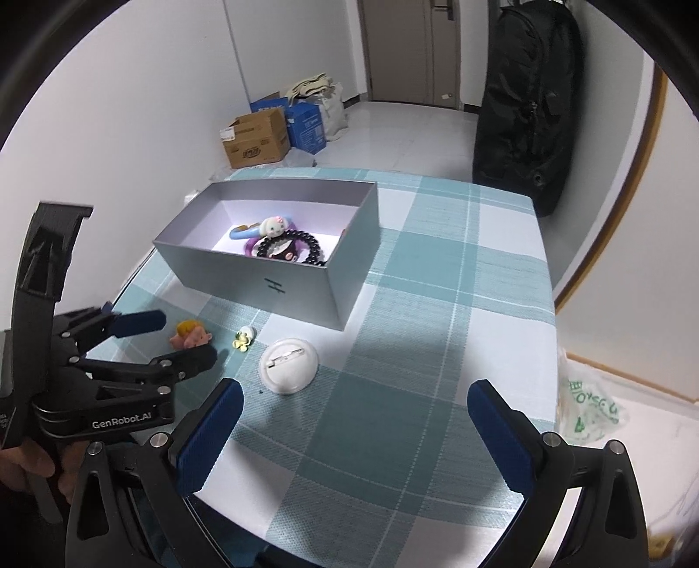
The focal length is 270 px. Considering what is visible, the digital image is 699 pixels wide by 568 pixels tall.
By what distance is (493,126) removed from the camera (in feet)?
1.057

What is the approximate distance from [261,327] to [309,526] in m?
0.145

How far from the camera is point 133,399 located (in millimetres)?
91

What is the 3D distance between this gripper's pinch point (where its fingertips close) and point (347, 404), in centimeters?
3.8

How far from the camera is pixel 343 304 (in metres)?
0.176

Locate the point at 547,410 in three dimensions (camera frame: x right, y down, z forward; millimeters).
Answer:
(125, 70, 134)

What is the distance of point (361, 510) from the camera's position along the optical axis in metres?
0.117

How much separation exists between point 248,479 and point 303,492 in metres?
0.036

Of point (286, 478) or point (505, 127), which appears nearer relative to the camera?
point (286, 478)

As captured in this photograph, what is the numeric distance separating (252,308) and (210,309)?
0.145 ft

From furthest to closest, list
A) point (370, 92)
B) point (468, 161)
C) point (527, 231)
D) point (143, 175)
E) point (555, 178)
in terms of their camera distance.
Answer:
1. point (370, 92)
2. point (468, 161)
3. point (143, 175)
4. point (555, 178)
5. point (527, 231)

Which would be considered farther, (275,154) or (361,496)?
(275,154)

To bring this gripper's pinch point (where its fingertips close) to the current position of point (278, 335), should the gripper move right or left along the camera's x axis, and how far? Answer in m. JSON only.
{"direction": "left", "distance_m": 0.058}

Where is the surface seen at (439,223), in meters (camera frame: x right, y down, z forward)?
(0.081, -0.077, 0.248)

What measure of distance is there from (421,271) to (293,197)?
0.430 feet

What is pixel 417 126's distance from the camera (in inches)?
58.69

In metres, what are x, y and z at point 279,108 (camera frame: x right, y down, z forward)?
(-0.345, -0.878, 0.946)

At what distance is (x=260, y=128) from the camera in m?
0.903

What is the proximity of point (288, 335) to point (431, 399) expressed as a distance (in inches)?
4.26

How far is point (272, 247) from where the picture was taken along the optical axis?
0.222 meters

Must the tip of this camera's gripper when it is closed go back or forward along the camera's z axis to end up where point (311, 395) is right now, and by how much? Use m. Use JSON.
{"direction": "forward", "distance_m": 0.033}

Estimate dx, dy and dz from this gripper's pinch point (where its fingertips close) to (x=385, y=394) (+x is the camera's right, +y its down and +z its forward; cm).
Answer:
(1.7, 2.0, 2.9)

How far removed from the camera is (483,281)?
0.200m

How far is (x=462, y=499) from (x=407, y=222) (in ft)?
0.774

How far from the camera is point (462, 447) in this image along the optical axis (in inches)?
5.20

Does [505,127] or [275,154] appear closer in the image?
[505,127]

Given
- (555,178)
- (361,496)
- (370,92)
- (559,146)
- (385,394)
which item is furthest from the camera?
(370,92)
